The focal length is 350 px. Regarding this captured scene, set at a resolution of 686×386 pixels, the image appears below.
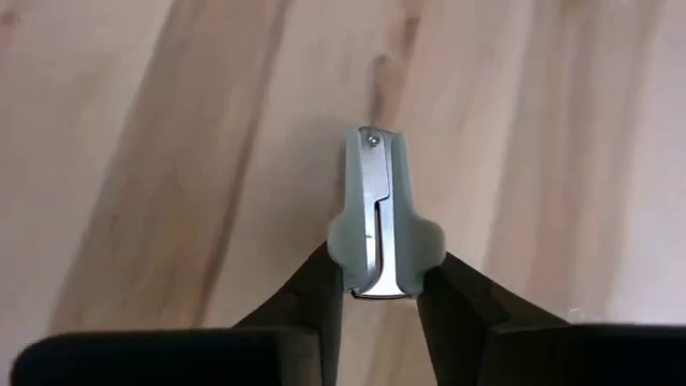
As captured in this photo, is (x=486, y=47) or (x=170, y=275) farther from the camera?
(x=486, y=47)

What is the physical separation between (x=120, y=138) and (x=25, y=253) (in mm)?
46

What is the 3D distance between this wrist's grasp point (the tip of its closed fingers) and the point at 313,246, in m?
0.026

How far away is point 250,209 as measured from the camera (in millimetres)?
119

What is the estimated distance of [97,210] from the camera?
11.3cm

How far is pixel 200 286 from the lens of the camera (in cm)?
11.4

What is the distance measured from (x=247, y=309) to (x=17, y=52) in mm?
117

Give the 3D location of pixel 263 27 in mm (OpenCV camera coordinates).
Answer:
(-33, -62, 129)

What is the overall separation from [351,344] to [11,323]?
0.106 meters

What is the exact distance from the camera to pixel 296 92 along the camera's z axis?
12.7 cm

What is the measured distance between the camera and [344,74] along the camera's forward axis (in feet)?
0.428

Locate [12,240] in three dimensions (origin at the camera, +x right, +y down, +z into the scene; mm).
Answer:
(-107, 15, 109)

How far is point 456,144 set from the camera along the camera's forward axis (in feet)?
0.433

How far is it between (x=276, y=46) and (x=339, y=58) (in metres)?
0.024

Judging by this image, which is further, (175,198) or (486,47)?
(486,47)

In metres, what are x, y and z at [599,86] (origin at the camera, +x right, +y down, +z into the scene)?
(0.103, -0.045, 0.144)

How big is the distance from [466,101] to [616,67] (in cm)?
7.1

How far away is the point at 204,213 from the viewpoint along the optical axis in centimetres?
11.7

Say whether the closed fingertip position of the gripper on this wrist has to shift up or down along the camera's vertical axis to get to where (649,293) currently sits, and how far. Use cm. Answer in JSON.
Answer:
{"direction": "down", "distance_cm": 2.0}

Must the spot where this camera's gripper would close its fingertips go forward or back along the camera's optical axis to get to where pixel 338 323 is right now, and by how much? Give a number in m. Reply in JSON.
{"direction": "back", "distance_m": 0.026}

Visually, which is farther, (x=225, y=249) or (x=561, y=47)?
(x=561, y=47)

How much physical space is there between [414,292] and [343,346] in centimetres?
4.3

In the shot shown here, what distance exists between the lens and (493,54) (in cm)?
13.9

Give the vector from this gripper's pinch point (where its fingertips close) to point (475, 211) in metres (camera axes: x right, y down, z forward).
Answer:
(0.036, -0.012, 0.020)

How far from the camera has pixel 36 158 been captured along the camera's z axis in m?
0.114
